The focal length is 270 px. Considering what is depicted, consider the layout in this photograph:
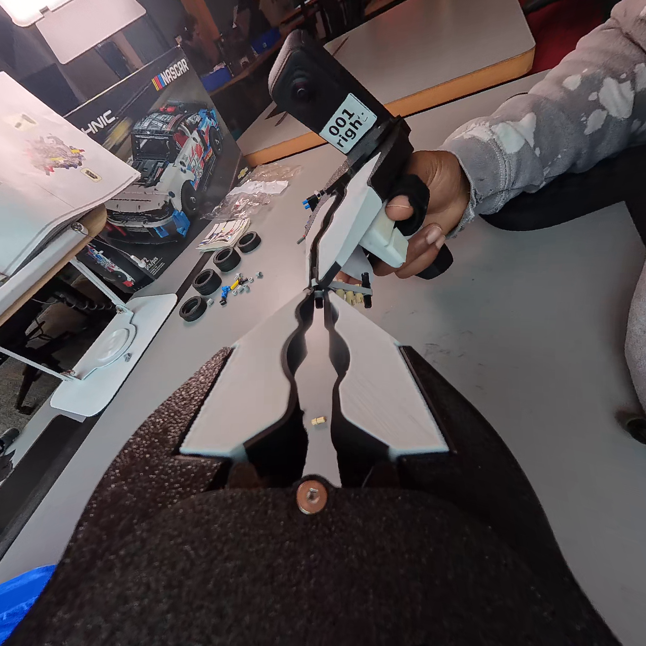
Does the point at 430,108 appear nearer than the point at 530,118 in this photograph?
No

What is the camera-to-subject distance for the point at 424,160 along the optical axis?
0.201 meters

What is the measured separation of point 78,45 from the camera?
472mm

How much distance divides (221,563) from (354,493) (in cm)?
2.5

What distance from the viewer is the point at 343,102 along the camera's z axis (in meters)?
0.206

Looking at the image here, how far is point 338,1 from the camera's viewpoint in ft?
8.907

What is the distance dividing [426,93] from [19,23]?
69.9cm

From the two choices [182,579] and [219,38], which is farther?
[219,38]

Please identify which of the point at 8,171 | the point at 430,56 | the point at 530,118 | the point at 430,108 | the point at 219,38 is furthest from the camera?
the point at 219,38

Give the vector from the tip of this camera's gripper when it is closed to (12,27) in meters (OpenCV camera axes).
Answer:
(-0.499, -0.460, 0.282)

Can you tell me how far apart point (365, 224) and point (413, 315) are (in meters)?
0.146

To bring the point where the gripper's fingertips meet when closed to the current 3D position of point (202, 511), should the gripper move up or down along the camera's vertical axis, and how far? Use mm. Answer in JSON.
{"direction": "down", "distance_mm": 49}

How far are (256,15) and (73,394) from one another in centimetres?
391.6

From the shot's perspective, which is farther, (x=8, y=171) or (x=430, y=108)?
(x=430, y=108)

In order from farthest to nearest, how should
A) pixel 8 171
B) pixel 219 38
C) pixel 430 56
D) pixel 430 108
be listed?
pixel 219 38 > pixel 430 56 > pixel 430 108 > pixel 8 171

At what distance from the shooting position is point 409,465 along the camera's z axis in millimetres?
62

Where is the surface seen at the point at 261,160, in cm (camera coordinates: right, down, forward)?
(-16.3, -43.4, 72.3)

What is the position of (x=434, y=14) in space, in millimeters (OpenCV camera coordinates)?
(342, -949, 833)

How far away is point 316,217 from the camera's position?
21.3cm

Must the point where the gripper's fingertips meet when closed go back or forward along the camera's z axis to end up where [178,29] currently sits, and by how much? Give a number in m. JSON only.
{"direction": "forward", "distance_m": 0.390}

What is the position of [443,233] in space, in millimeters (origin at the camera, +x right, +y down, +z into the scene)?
(109, -81, 245)

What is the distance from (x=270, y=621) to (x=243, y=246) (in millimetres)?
492

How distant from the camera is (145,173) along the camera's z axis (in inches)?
20.48

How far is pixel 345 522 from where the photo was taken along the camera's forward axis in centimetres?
4.8

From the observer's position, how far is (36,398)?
185.9 cm

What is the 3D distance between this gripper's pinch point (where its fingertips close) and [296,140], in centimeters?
66.5

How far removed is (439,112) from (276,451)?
25.87 inches
